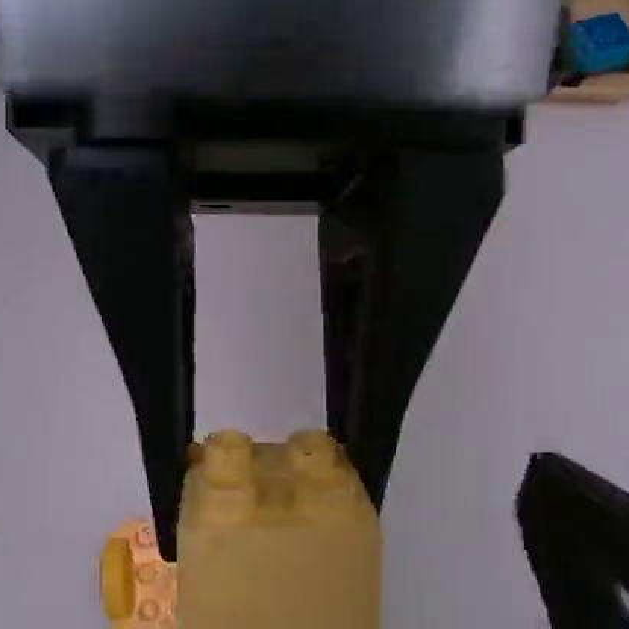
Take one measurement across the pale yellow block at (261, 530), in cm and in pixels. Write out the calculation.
Physical size ≈ 3.0 cm
Endpoints: (179, 530), (379, 530)
Size in pixels = 379 - 179 = 200 px
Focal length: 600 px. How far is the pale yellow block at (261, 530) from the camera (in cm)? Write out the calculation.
Depth = focal length × physical size / size in pixels = 600 × 3.0 / 200 = 9.0 cm
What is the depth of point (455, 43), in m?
0.086
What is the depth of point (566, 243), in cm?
36.3
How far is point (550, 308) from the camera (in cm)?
34.7
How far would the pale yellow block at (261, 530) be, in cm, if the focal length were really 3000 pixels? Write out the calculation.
Depth = focal length × physical size / size in pixels = 3000 × 3.0 / 200 = 45.0 cm
